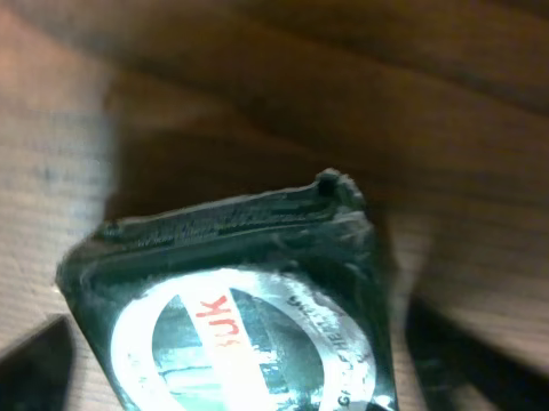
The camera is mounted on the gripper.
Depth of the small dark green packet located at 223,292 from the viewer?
6.7 cm.
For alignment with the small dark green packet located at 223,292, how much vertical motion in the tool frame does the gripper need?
Approximately 2.9 cm up.
